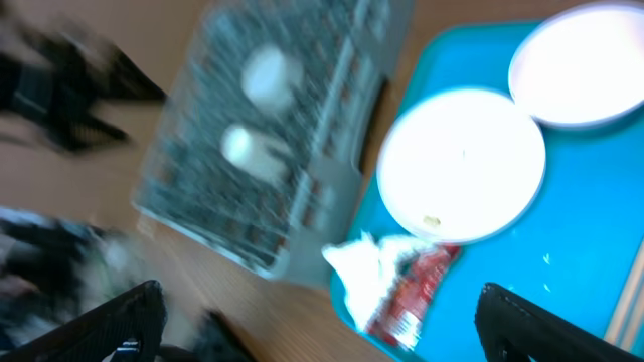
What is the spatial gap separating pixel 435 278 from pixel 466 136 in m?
0.170

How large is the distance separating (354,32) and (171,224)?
454 mm

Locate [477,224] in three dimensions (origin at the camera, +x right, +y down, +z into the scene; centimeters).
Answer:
(17.1, 4.9, 35.1)

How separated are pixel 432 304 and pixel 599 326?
142 mm

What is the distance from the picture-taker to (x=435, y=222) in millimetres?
381

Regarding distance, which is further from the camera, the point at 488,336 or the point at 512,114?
the point at 512,114

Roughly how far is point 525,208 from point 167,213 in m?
0.640

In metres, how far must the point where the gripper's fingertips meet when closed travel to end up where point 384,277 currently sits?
0.296

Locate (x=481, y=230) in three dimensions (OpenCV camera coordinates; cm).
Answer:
(17.3, 5.4, 34.6)

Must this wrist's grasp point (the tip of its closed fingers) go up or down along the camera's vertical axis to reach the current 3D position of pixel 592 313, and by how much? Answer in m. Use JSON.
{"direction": "down", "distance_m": 0.080}

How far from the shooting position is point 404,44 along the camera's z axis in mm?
507

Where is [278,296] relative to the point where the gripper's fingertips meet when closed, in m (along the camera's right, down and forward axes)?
(-0.064, 0.148, 0.417)

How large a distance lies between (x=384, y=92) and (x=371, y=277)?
27.8cm

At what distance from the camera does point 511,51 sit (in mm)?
391

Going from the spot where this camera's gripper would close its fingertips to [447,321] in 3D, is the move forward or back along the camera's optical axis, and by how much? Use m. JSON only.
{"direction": "forward", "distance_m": 0.251}

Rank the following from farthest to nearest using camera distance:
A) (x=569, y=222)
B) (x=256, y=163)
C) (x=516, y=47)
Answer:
(x=256, y=163), (x=516, y=47), (x=569, y=222)

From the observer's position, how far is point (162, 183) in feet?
2.376

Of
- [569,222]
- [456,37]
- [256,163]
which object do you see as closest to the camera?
[569,222]

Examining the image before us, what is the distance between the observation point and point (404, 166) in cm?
43.0

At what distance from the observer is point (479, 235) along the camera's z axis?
0.340 m

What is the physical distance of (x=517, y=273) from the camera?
1.048 ft

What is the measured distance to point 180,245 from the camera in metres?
0.742

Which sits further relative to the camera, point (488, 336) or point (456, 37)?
point (456, 37)

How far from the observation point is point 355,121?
17.81 inches

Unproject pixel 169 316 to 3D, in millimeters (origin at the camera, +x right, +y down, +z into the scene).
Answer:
(-315, 287, 682)

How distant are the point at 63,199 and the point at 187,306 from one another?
21.90 inches
